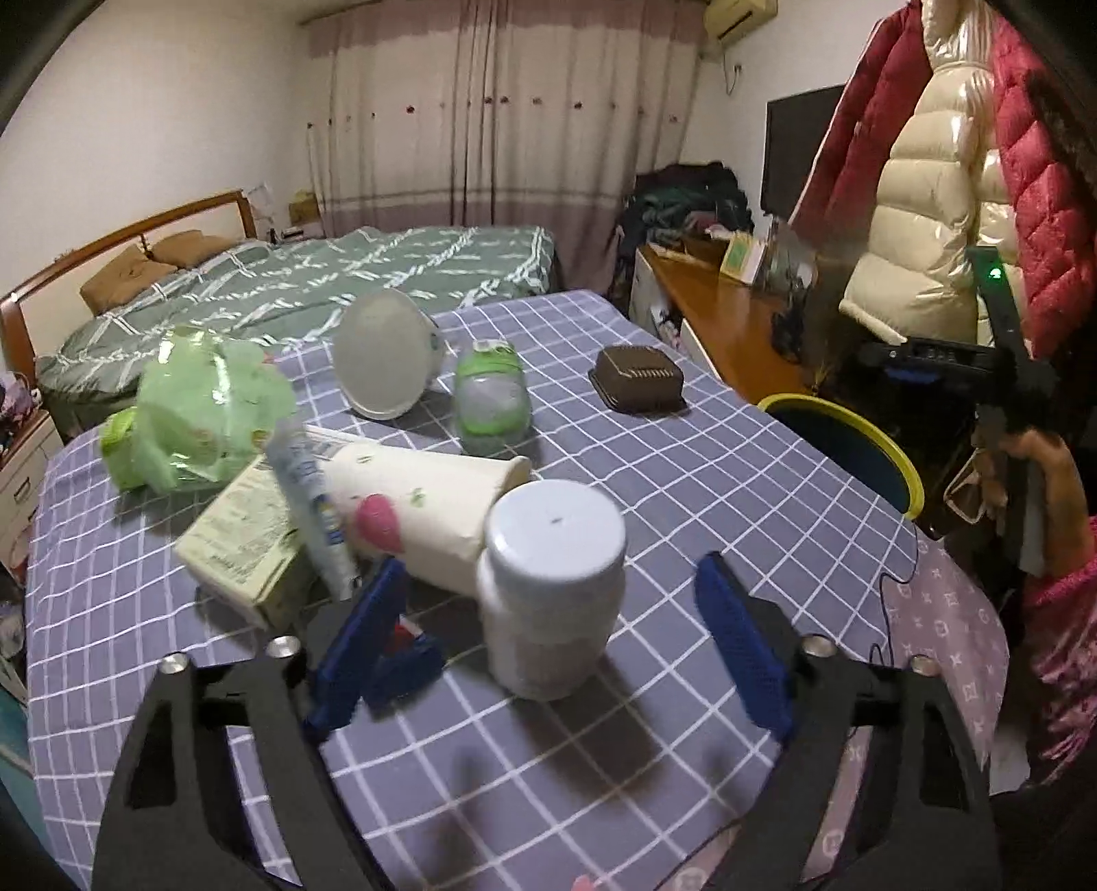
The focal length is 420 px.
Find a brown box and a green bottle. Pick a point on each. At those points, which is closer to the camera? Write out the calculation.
Brown box: at (641, 379), depth: about 31.1 cm
Green bottle: at (492, 397), depth: about 26.3 cm
Depths: 26.3 < 31.1
Answer: green bottle
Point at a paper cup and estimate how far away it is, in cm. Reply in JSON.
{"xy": [426, 511], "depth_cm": 15.4}
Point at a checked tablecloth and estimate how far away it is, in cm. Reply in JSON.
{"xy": [685, 520], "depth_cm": 23.1}
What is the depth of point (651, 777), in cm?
12.1
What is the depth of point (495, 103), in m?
2.13
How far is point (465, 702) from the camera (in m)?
0.15
